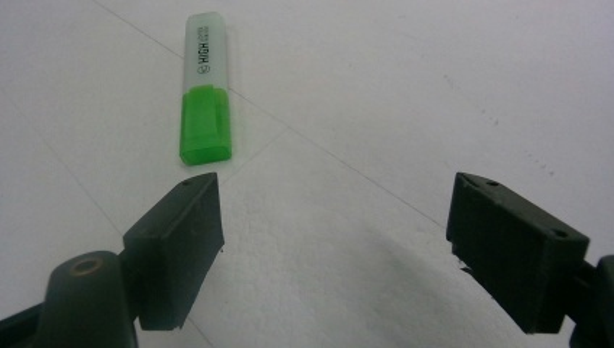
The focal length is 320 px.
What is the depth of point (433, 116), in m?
0.170
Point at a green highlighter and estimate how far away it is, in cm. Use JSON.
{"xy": [206, 148], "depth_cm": 14.9}
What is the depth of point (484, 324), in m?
0.115
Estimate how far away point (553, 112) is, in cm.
16.9
